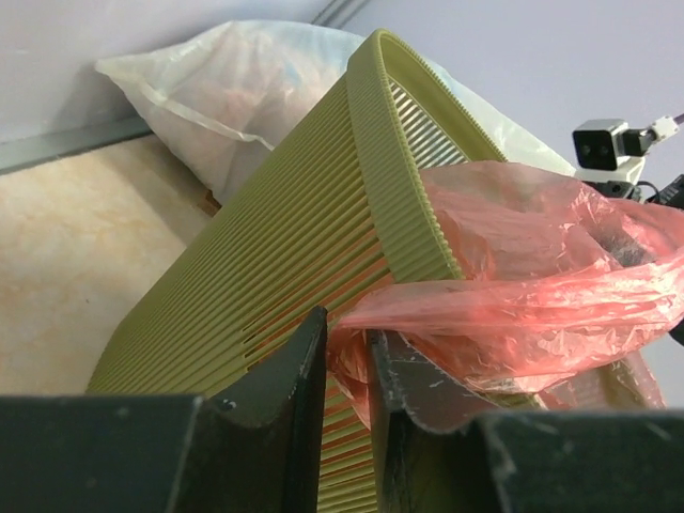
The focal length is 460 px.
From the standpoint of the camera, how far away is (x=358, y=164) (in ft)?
0.602

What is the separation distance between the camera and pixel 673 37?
594 mm

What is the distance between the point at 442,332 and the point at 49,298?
13.17 inches

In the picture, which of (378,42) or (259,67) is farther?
(259,67)

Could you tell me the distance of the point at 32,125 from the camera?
1.343 ft

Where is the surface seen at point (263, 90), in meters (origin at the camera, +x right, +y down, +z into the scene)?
(-0.072, -0.153, 0.426)

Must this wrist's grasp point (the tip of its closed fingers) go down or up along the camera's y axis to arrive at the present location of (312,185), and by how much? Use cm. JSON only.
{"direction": "up", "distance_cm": 5.0}

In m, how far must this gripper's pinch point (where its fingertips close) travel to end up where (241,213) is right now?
0.119

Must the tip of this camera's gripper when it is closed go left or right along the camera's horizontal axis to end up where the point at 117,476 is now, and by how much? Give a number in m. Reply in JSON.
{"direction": "left", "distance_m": 0.018}

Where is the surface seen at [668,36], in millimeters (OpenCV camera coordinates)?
(430, -289, 596)

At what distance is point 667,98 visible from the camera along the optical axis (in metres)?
0.623

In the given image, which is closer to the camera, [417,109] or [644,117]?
[417,109]

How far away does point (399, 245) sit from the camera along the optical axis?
150mm

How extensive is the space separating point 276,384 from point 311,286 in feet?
0.316

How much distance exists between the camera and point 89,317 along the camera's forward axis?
1.192ft

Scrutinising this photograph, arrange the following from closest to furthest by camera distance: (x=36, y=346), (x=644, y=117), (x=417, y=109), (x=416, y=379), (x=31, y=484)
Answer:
(x=31, y=484)
(x=416, y=379)
(x=417, y=109)
(x=36, y=346)
(x=644, y=117)

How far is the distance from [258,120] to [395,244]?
12.56 inches

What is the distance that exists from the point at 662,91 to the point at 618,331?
2.111 ft

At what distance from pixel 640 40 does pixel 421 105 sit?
1.645 feet

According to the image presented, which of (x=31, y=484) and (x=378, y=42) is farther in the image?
(x=378, y=42)

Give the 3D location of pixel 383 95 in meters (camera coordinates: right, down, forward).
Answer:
(0.017, -0.064, 0.185)

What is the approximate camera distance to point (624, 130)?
40.3 centimetres

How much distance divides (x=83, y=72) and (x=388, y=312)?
40.5cm

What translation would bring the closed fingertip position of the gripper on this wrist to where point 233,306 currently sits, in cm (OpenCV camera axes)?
(-5.2, 0.4, 6.6)

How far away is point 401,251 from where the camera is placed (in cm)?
14.8

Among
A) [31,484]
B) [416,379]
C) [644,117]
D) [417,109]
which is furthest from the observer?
[644,117]

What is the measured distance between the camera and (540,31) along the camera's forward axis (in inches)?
25.17
